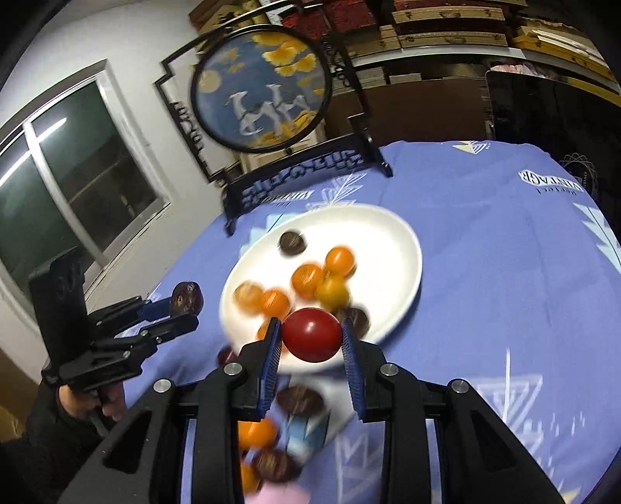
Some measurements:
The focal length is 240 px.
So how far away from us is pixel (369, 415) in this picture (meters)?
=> 0.062 m
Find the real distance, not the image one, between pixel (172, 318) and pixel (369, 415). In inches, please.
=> 6.9 in
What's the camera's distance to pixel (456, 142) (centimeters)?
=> 48.6 cm
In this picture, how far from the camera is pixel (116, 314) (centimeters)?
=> 17.7 cm
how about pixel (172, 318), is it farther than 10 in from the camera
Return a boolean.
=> false
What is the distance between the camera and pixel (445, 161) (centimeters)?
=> 43.1 cm
